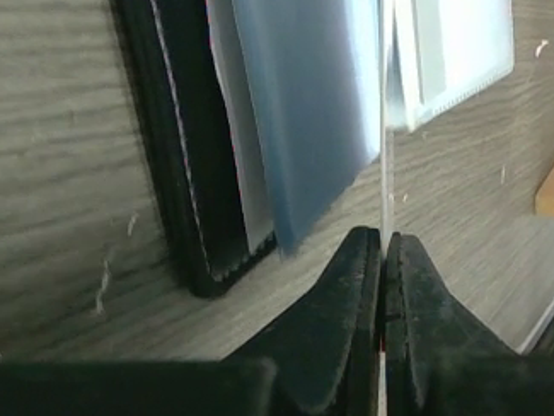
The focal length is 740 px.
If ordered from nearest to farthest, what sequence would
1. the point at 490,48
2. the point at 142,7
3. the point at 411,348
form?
the point at 411,348, the point at 142,7, the point at 490,48

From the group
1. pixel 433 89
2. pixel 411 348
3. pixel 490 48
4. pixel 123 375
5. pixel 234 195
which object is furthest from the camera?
pixel 490 48

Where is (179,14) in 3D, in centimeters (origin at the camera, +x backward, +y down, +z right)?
(-12.4, -3.2, -1.6)

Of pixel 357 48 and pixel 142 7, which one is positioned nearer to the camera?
pixel 142 7

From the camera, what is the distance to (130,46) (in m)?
0.122

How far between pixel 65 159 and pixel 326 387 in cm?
5.9

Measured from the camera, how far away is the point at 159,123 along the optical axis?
125 mm

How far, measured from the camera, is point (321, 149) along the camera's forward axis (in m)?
0.158

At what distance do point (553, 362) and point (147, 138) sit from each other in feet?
0.335

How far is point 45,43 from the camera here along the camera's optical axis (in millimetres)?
109

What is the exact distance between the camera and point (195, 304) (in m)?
0.142

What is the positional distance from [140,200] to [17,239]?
2.4 cm

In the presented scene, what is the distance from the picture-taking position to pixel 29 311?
0.111 m

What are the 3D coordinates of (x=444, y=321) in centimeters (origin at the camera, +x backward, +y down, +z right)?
(-9.6, 1.5, 2.2)

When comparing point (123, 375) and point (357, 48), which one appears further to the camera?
point (357, 48)

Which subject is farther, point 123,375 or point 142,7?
point 142,7

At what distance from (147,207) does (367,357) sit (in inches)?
2.11

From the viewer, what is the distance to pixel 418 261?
0.125 m

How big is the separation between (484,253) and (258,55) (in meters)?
0.192

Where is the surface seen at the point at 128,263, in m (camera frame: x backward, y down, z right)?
(-0.127, 0.009, -0.024)

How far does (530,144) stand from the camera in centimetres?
35.9

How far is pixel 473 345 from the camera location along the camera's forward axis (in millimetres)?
88
